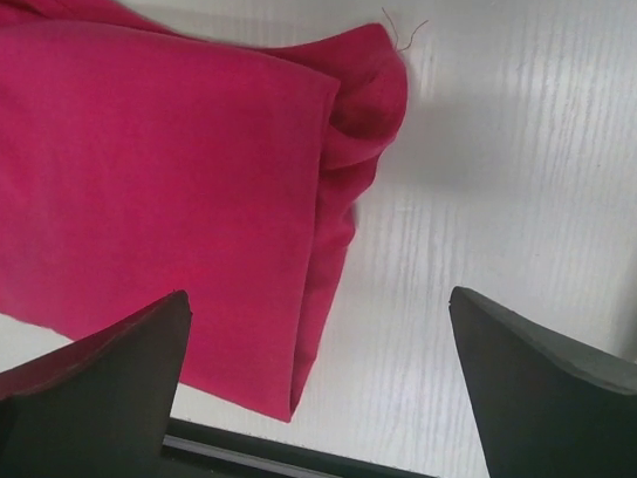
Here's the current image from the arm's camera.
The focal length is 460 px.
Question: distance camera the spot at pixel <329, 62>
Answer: 205 mm

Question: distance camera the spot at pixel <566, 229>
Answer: 214 mm

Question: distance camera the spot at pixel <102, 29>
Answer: 215 mm

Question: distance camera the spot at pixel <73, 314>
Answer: 259 mm

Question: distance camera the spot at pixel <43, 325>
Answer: 270 mm

